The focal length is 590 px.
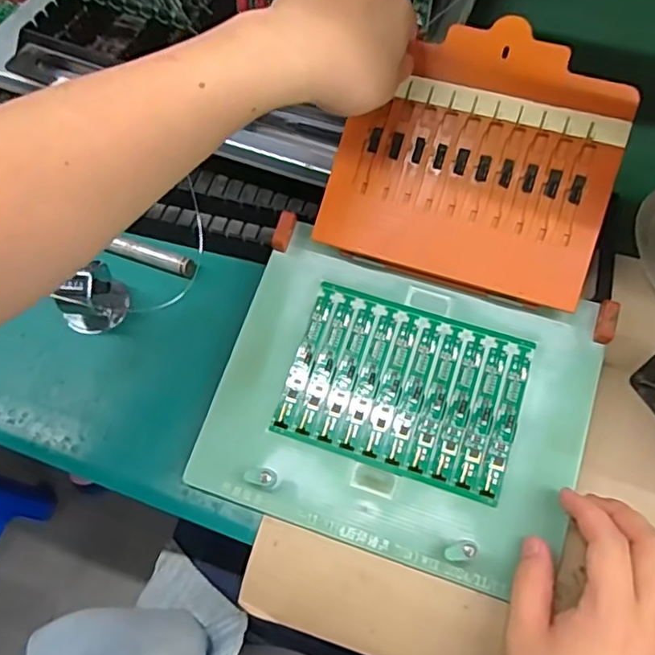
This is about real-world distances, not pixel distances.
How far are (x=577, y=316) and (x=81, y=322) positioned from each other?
1.300 feet

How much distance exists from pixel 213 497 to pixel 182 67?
10.98 inches

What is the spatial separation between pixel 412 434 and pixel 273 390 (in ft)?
0.344

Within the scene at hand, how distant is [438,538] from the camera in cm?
39.8

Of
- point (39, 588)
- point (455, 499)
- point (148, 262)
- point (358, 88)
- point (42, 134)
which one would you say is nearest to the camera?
point (42, 134)

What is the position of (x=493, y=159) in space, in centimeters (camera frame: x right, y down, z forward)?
(12.1, -12.3, 43.4)

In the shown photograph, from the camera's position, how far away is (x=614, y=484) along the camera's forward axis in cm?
43.2

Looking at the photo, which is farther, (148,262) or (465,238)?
(148,262)

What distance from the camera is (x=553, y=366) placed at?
16.81 inches

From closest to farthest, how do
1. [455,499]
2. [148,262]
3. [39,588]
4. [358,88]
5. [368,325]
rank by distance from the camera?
[358,88] < [455,499] < [368,325] < [148,262] < [39,588]

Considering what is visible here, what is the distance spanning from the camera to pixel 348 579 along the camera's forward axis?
0.407 meters

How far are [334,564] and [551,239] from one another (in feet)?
0.899

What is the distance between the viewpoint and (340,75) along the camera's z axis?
33.9cm

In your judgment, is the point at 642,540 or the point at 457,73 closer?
the point at 642,540

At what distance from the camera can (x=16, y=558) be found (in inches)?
43.49

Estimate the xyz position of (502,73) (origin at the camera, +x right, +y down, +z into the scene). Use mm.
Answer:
(128, -186, 435)

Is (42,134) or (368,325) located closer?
(42,134)

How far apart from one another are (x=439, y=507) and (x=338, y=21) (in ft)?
1.013

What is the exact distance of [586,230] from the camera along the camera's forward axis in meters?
0.420

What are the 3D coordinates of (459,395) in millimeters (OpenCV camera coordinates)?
(94, 48, 426)

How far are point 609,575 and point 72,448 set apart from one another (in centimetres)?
36.9

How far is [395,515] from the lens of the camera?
40.5 cm

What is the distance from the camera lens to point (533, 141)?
1.414 ft
